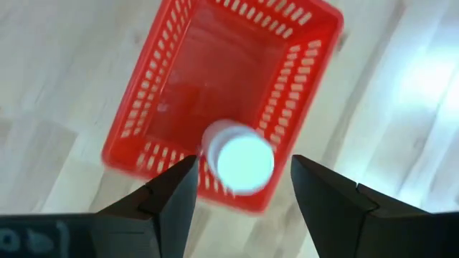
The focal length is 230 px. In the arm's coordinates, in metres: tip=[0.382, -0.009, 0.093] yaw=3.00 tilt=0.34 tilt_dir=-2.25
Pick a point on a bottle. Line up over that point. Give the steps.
Bottle: at (239, 159)
Spot straight below the gripper: (237, 157)
Gap right in the picture ≈ 0.001 m
Gap up in the picture ≈ -0.002 m
Picture right, in the arm's axes = (cos(yaw), sin(yaw)) = (cos(3.00), sin(3.00)) = (-0.990, 0.141)
Picture up, in the arm's axes = (-sin(yaw), cos(yaw)) = (-0.141, -0.990)
Move = gap right * picture right + gap up * picture up = 0.001 * (-0.990, 0.141) + (-0.002) * (-0.141, -0.990) = (-0.001, 0.002) m
Goal = tip + move = (0.382, -0.009) + (-0.001, 0.002) = (0.381, -0.007) m
Distance to move = sqrt((-0.001)^2 + 0.002^2) = 0.002 m
Lined up already (within 0.02 m)? 0.002 < 0.02, so yes
